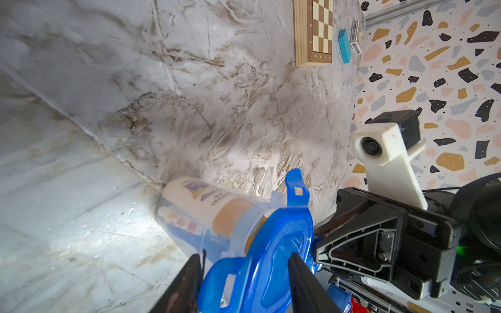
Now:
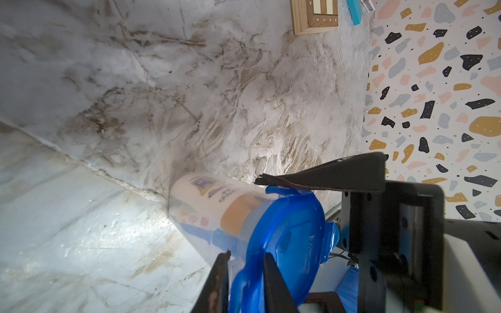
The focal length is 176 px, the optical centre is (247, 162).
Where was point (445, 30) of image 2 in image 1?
[417, 78]
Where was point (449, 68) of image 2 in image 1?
[420, 109]
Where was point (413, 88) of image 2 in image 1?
hidden
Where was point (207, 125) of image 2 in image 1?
[218, 133]
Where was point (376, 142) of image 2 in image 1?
[359, 166]
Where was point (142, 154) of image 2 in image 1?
[162, 151]
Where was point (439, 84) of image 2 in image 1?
hidden
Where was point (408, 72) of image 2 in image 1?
[387, 108]
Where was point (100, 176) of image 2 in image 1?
[126, 167]
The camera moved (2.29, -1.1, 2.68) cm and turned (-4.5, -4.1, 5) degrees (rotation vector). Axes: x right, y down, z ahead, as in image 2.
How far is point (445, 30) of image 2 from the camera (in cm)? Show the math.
Match in image 1: (417, 78)
Lens distortion: small, but non-square pixels can throw off triangulation
Depth by eye: about 52.9 cm
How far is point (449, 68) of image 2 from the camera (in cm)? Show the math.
Match in image 1: (420, 109)
Lens distortion: small, but non-square pixels can throw off triangulation
Depth by eye: about 53.2 cm
